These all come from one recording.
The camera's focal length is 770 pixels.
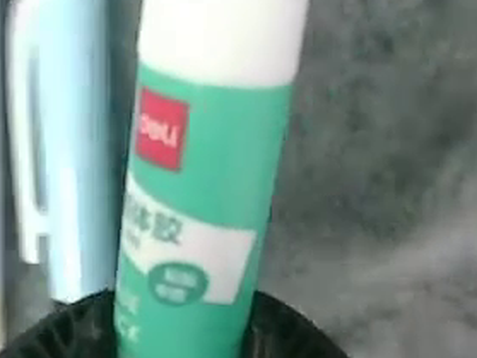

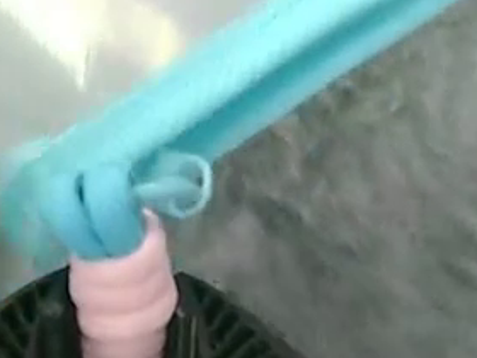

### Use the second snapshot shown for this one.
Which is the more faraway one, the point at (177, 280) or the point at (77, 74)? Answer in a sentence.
Given the point at (177, 280) and the point at (77, 74), the farther one from the lens is the point at (77, 74).

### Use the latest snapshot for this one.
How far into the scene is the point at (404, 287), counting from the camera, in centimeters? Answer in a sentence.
The estimated depth of the point at (404, 287) from the camera is 21.7 centimeters.

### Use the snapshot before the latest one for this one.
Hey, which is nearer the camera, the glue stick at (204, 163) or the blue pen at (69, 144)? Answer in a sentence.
Looking at the glue stick at (204, 163) and the blue pen at (69, 144), the camera sits closer to the glue stick.

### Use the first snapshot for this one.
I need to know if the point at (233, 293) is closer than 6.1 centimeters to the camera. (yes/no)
no

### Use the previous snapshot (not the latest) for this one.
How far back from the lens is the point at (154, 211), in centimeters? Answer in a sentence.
Along the camera's viewing axis, the point at (154, 211) is 10.6 centimeters out.

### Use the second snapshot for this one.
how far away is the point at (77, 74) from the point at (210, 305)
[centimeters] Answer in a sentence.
A straight line from the point at (210, 305) to the point at (77, 74) would be 9.7 centimeters long.

